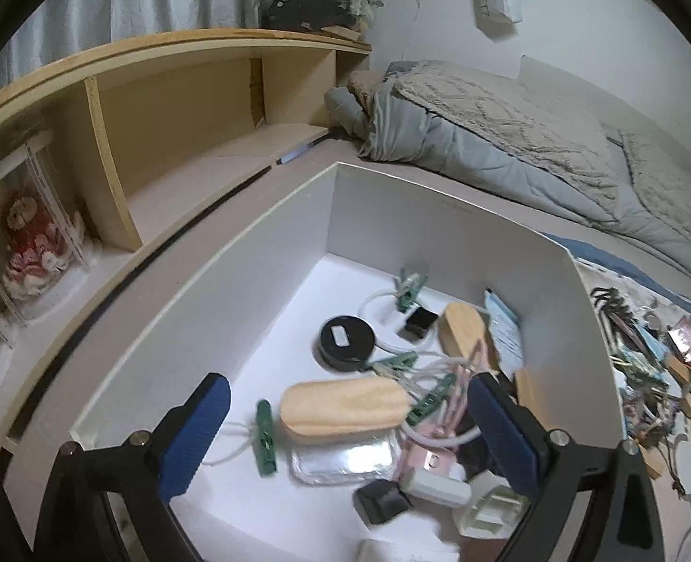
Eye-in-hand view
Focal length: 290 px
Depth to the surface at column 561, row 173, please.
a) 26 cm
b) 122 cm
c) 56 cm
c)
Quick check: how far is the surface at column 429, row 487 from the surface at column 561, row 173?
a) 146 cm
b) 76 cm
b)
How far does the camera sit from the surface at column 436, row 456?
a) 17 cm
b) 9 cm
a)
I want to know how far the surface at column 182, row 72 is from the camera.
a) 48 cm
b) 86 cm
c) 27 cm
a)
How far do you reckon the surface at column 443, row 59 is from the surface at column 562, row 347?
a) 108 cm
b) 52 cm
a)
What is the true 3D distance from the surface at column 436, row 456 to the surface at column 162, row 331?
a) 29 cm
b) 19 cm
b)
So how far away from us is the surface at column 562, row 347 in this picture?
a) 9 cm
b) 14 cm
c) 30 cm
d) 20 cm
d)
